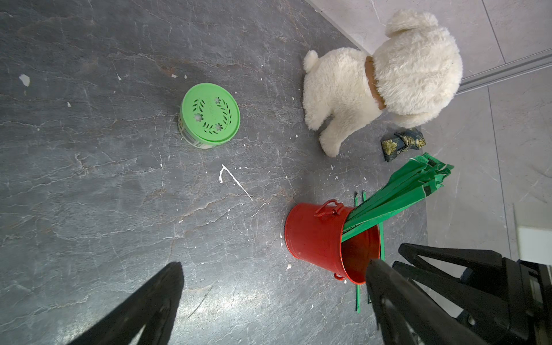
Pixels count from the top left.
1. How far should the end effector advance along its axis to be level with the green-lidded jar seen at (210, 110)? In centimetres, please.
16.3 cm in the pointing direction.
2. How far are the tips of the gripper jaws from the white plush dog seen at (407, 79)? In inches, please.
11.9 in.
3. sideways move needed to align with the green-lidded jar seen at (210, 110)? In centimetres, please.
From here, 7.5 cm left.
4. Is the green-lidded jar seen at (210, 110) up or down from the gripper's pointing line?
The gripper should go up.
